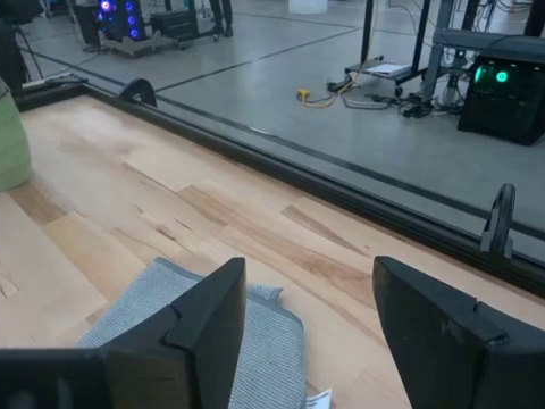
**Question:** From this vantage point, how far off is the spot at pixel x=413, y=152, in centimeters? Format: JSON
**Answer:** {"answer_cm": 222.5}

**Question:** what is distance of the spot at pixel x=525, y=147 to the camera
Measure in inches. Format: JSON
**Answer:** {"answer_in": 87.8}

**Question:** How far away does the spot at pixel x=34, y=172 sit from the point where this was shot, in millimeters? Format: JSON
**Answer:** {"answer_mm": 475}

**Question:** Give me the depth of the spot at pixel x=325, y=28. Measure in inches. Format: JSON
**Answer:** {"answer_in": 192.2}

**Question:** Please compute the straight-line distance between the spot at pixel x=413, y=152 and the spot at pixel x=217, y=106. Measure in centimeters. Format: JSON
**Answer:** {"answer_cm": 157.5}

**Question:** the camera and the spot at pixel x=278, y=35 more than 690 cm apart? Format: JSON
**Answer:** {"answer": false}

